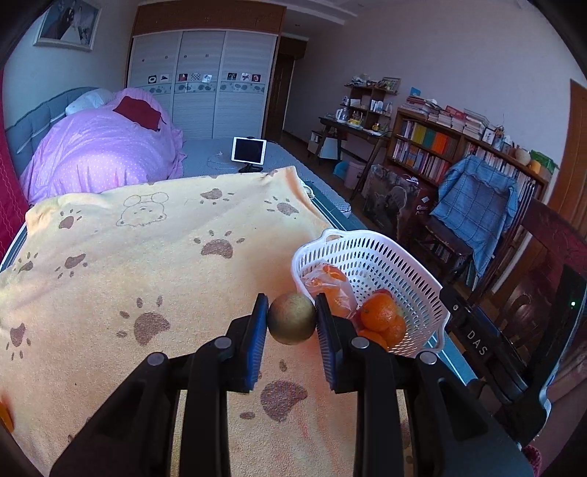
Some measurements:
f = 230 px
What is the distance between the spot at pixel [429, 261] and the spot at pixel [128, 243], measured point to point? In m, please.

around 1.9m

Between the spot at pixel [284, 377] and the spot at pixel [293, 135], what's the distance? In m, please.

around 5.1m

Could you work out the distance between the spot at pixel [373, 95] and the spot at pixel [444, 120]? In m, please.

around 1.2m

Tell me the distance from the viewpoint to the spot at pixel [373, 95]. In m, please.

around 2.2m

Which of the spot at pixel [293, 135] and the spot at pixel [429, 261] is the camera farther from?

the spot at pixel [293, 135]

